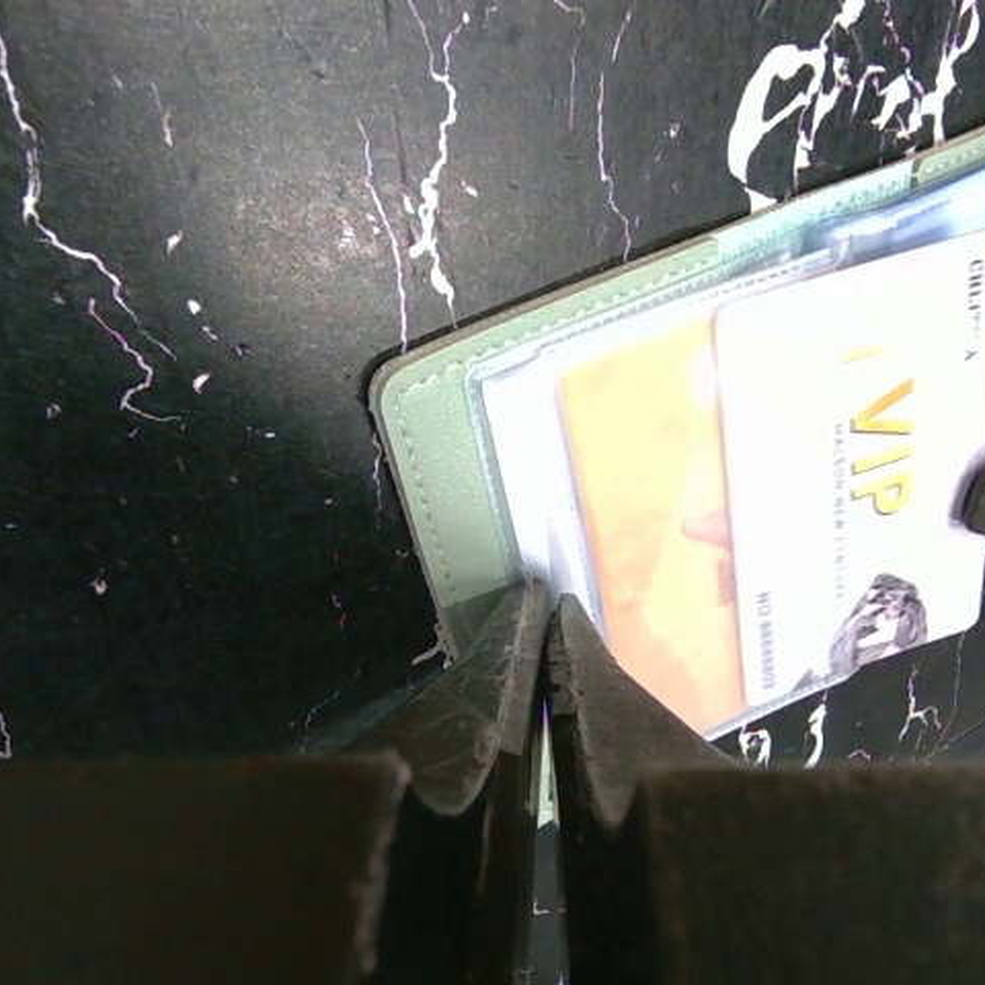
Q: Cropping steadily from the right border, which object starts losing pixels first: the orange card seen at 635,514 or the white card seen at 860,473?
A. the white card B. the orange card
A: A. the white card
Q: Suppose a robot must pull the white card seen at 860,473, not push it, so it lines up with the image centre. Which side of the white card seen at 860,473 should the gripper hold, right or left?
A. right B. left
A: B. left
